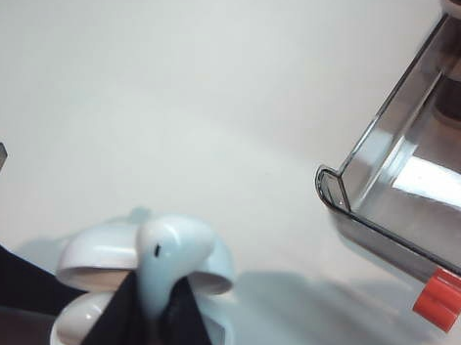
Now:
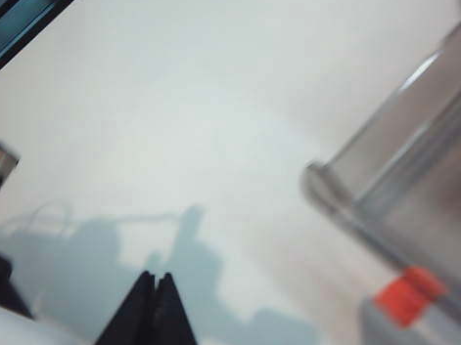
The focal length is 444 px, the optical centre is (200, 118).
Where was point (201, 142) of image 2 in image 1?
[146, 163]
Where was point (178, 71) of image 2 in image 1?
[106, 89]
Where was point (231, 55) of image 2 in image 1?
[166, 70]
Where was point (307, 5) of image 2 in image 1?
[241, 18]
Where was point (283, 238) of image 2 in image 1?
[261, 258]
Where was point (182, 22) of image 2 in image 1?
[102, 38]
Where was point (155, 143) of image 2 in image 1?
[89, 169]
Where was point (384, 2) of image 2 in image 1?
[318, 15]
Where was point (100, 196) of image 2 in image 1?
[25, 238]
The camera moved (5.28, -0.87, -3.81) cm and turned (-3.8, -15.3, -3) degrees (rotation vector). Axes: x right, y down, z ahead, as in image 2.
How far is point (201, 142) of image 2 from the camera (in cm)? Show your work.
Same point in image 1: (146, 163)
Lens distortion: small
Without the rotation = (146, 163) rotated by (3.8, 15.3, 3) degrees = (264, 134)
Disparity in x = 264 - 201 = 63 px
Pixels from centre = 264 - 200 = 64 px
Depth = (focal length * move right - pixels from centre * move ahead) / disparity = (444 * 5.28 - 64 * (-3.81)) / 63 = (2344.32 - (-243.84)) / 63 = 2588.16 / 63 = 41.1 cm
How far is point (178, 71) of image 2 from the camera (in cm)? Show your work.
Same point in image 1: (106, 89)
Lens distortion: small
Without the rotation = (106, 89) rotated by (3.8, 15.3, 3) degrees = (228, 58)
Disparity in x = 228 - 178 = 50 px
Pixels from centre = 228 - 200 = 28 px
Depth = (focal length * move right - pixels from centre * move ahead) / disparity = (444 * 5.28 - 28 * (-3.81)) / 50 = (2344.32 - (-106.68)) / 50 = 2451 / 50 = 49.0 cm
